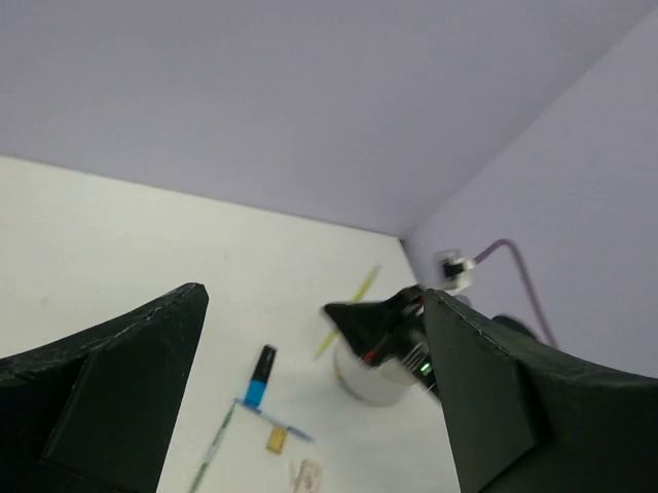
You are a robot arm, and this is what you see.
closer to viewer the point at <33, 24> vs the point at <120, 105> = The point at <33, 24>.
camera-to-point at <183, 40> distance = 56.4 cm.
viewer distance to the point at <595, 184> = 77.2 cm.
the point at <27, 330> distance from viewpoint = 50.8 cm.
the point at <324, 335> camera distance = 77.3 cm.
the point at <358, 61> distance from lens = 65.9 cm.
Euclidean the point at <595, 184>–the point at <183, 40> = 76.9 cm.
